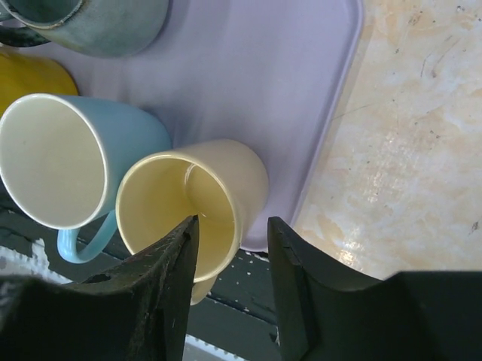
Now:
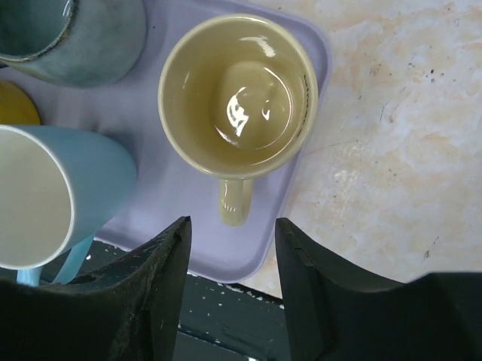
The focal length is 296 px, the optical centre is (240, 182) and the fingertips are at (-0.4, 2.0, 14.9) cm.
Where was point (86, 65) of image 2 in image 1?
[111, 30]
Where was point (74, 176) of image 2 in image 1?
[108, 144]
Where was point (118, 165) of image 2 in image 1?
[150, 134]
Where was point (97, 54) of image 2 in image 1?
[120, 18]
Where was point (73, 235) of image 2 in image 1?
[106, 201]
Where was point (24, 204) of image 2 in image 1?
[66, 170]
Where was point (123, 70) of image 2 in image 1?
[149, 37]
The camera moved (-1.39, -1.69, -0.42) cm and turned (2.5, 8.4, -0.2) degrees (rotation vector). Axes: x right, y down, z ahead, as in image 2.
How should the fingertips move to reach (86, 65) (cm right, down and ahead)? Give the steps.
In image 1: (111, 30)
Lens distortion: small
With the camera's turn undone = (111, 30) rotated by (-2.5, -8.4, 0.2) degrees = (60, 34)
Disparity in y = 34 - 65 = -31 px
Pixels from centre = 34 - 182 = -148 px
Depth = (focal length × move down - pixels from centre × move ahead) / disparity = (296 × (-1.69) - (-148) × (-0.42)) / (-31) = (-500.24 - 62.16) / (-31) = -562.4 / (-31) = 18.1 cm
Right of the camera ≈ -9.5 cm
Down from the camera ≈ -7.3 cm
Offset = (right, down, depth) - fingertips = (-9.5, -7.3, 18.1) - (-0.4, 2.0, 14.9) = (-9.1, -9.3, 3.2) cm
Between the fingers? no
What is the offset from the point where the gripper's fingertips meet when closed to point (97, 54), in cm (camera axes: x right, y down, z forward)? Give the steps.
In image 1: (120, 18)
Lens distortion: small
With the camera's turn undone = (120, 18) rotated by (-2.5, -8.4, 0.2) degrees = (70, 23)
Disparity in y = 23 - 54 = -31 px
Pixels from centre = 23 - 182 = -159 px
Depth = (focal length × move down - pixels from centre × move ahead) / disparity = (296 × (-1.69) - (-159) × (-0.42)) / (-31) = (-500.24 - 66.78) / (-31) = -567.02 / (-31) = 18.3 cm
Right of the camera ≈ -9.0 cm
Down from the camera ≈ -8.1 cm
Offset = (right, down, depth) - fingertips = (-9.0, -8.1, 18.3) - (-0.4, 2.0, 14.9) = (-8.6, -10.1, 3.4) cm
Between the fingers? no
